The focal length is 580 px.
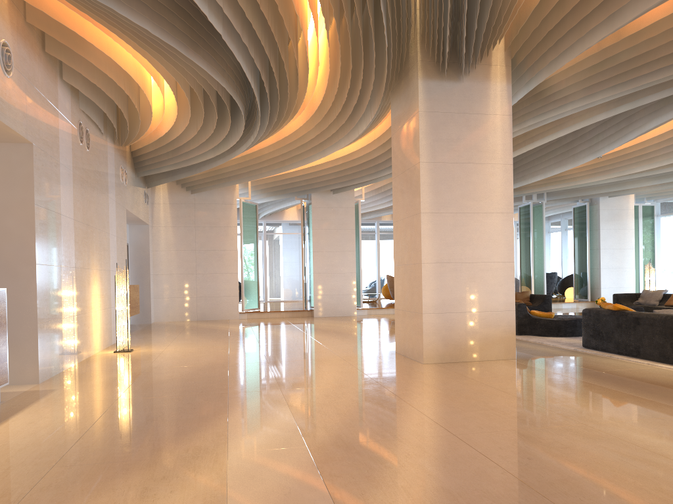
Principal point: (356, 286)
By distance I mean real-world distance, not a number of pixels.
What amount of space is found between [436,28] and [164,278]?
11570mm

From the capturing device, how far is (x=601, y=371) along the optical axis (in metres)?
6.40

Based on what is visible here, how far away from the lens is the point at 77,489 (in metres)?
3.04

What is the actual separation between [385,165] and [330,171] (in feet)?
6.46

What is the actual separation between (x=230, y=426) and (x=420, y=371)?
2914mm

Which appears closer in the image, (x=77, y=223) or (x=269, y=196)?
(x=77, y=223)

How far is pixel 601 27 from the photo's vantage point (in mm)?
5997

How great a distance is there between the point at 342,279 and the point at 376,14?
9.32 metres

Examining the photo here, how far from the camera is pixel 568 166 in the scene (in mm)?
13423

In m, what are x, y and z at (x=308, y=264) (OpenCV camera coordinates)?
(-1.44, -0.64, 17.48)

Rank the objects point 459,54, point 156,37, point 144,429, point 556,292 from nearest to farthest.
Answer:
point 144,429 < point 156,37 < point 459,54 < point 556,292

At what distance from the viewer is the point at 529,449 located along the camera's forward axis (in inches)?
141

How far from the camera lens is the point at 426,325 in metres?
7.22

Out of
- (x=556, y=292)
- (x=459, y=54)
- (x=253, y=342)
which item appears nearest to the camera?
(x=459, y=54)

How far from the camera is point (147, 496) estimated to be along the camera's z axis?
292 centimetres

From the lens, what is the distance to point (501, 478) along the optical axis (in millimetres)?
3080

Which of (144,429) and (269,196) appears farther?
(269,196)

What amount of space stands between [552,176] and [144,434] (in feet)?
47.1

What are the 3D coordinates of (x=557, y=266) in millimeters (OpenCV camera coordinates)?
(8894, -835, 25794)

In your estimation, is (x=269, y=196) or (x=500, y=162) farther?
(x=269, y=196)

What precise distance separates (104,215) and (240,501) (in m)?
8.23

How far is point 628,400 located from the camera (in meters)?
4.91

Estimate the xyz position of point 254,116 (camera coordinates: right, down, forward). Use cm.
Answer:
(-166, -275, 947)
